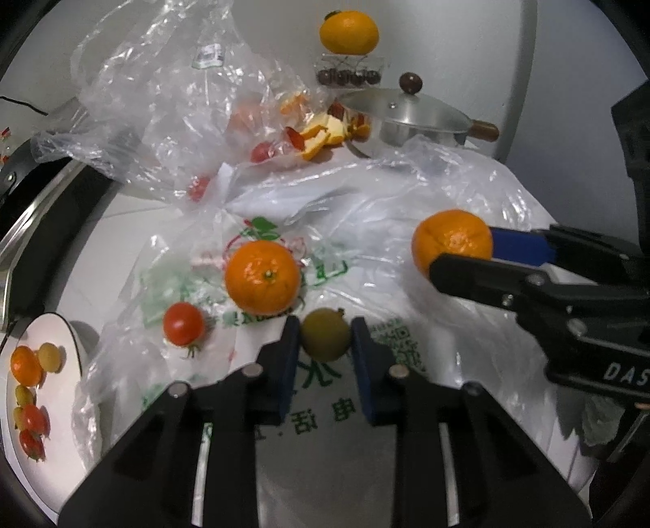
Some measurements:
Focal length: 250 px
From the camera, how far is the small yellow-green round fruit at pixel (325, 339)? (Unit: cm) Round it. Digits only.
11
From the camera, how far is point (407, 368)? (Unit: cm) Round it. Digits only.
8
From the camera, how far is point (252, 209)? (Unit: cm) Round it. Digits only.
15
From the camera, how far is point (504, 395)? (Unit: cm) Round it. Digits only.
11
